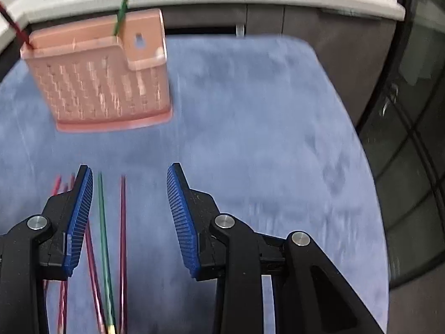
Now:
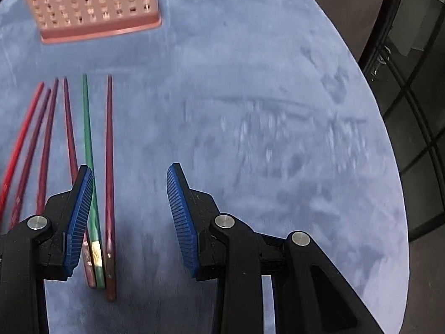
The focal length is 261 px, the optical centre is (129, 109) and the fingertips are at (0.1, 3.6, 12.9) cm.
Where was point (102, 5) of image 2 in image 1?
[115, 99]
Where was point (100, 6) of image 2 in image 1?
[112, 100]
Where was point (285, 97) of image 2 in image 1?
[285, 195]
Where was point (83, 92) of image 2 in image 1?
[99, 191]
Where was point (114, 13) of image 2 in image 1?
[126, 106]
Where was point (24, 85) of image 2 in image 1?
[42, 175]
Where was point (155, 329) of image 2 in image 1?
out of view
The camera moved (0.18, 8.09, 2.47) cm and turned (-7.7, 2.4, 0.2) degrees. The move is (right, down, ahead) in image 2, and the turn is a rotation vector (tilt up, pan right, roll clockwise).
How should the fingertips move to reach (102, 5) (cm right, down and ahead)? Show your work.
In image 1: (115, 99)
Lens distortion: too large to triangulate
Depth: about 32.8 cm
Right of the camera: about -3.5 cm
Down from the camera: about -13.9 cm
From the fingertips = (right, down, depth) - fingertips = (-3.5, -13.9, 32.8) - (0.1, 3.6, 12.9) = (-3.6, -17.5, 19.9) cm
If I closed now, would that point be between the fingertips? no
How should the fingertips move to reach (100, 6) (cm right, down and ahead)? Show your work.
In image 1: (112, 100)
Lens distortion: too large to triangulate
Depth: about 32.9 cm
Right of the camera: about -3.9 cm
Down from the camera: about -13.8 cm
From the fingertips = (right, down, depth) - fingertips = (-3.9, -13.8, 32.9) - (0.1, 3.6, 12.9) = (-4.0, -17.4, 20.0) cm
If I closed now, would that point be between the fingertips? no
